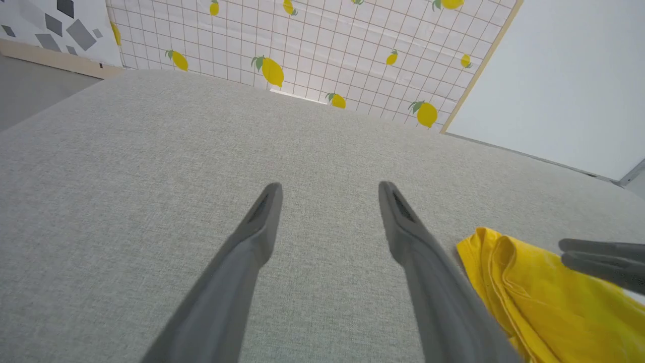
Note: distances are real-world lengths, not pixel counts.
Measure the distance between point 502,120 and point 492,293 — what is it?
113.6 centimetres

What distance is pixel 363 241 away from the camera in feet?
0.689

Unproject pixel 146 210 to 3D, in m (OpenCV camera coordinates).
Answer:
(-0.138, 0.029, 0.190)

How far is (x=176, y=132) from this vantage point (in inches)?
10.41

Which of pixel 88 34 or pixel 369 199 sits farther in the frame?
pixel 88 34

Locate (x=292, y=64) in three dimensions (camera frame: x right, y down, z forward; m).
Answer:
(-0.100, -0.368, 0.831)

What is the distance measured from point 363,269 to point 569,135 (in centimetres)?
142.7

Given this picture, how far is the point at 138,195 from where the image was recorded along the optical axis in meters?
0.199

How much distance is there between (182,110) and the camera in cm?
30.1

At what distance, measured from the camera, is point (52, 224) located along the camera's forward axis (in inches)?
6.57

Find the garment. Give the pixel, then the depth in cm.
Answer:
(533, 297), 17.6 cm

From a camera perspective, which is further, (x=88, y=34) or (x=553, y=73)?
(x=553, y=73)

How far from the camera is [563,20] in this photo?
80.3 centimetres

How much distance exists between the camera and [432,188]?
0.938 feet

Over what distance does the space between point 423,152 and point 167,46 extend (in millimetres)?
915

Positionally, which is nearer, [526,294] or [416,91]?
[526,294]

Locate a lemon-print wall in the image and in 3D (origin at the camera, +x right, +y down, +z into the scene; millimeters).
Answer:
(312, 46), at (-32, -411, 789)

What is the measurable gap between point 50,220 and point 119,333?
10.6cm

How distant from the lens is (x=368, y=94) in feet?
2.880
